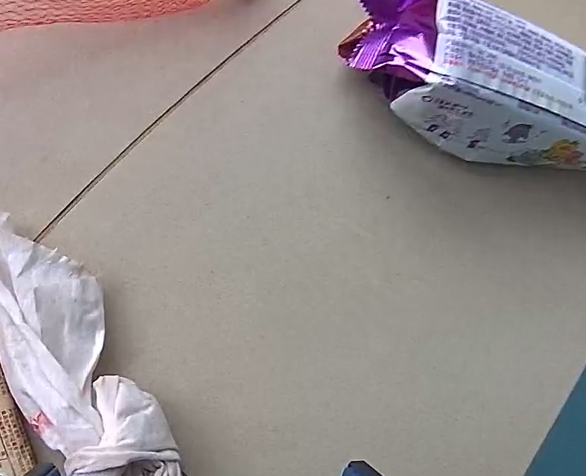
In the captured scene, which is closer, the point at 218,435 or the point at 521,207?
the point at 218,435

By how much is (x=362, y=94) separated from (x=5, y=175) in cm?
16.2

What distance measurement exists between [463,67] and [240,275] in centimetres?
12.5

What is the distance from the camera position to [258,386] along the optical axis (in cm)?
22.3

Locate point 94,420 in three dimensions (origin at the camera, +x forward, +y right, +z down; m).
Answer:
(0.173, -0.067, 0.061)

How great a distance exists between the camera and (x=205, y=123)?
0.232 m

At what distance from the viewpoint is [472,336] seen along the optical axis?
0.257 metres

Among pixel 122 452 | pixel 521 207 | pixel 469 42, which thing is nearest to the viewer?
pixel 122 452

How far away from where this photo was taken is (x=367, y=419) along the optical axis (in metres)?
0.235

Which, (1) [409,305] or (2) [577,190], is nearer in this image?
(1) [409,305]

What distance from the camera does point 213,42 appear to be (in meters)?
0.239

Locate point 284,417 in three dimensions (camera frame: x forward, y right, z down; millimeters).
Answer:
(224, -3, 74)

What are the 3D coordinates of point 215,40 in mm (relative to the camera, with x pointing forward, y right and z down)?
(239, -32, -90)

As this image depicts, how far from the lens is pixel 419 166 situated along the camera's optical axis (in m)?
0.260

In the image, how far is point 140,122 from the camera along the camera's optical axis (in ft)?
0.736

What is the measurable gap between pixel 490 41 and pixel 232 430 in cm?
19.2

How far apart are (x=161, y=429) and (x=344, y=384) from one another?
86 millimetres

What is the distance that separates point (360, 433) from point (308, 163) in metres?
0.120

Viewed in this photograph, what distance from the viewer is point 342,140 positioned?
0.250m

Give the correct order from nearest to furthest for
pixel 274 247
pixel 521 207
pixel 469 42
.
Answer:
pixel 469 42, pixel 274 247, pixel 521 207

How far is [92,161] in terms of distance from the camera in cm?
21.6

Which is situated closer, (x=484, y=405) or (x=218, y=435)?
(x=218, y=435)

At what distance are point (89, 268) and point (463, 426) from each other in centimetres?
18.5
